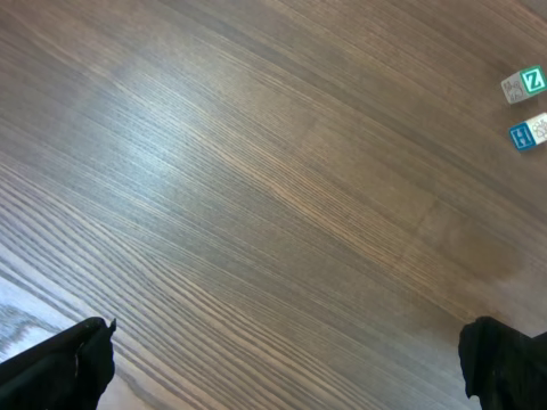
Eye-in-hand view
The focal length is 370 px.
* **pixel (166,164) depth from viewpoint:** 396 millimetres
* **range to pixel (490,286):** 412 millimetres
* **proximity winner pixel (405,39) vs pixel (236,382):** pixel (236,382)
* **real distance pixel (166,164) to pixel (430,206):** 296 millimetres
